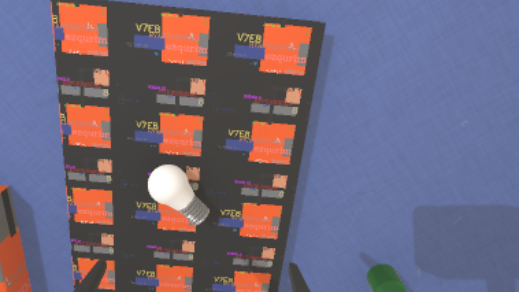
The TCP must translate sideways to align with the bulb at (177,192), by 0.017 meters left.
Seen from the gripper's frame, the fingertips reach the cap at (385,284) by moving 0.117 meters right, 0.084 meters down and 0.088 meters forward.
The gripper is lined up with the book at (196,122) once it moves 0.007 meters left and 0.029 meters up.
